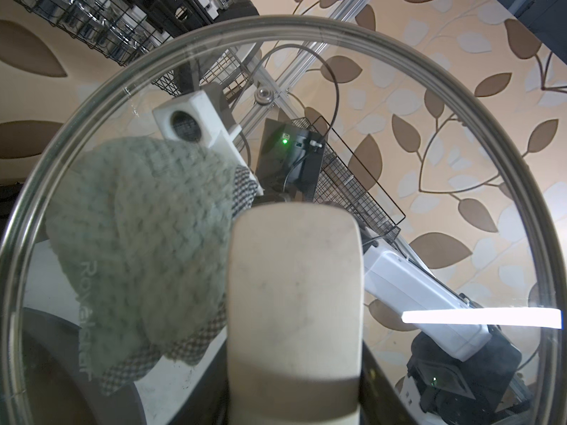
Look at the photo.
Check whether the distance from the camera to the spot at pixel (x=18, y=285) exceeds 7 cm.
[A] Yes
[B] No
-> [A]
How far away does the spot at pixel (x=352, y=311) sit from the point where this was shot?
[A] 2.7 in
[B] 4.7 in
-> [A]
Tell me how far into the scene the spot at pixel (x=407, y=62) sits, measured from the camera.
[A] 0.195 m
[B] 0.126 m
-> [B]
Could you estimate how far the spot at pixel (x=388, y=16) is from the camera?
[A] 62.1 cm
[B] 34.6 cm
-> [A]
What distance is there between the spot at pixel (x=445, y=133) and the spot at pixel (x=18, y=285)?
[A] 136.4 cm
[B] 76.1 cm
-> [B]
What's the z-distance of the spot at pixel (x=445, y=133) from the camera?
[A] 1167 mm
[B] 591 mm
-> [B]
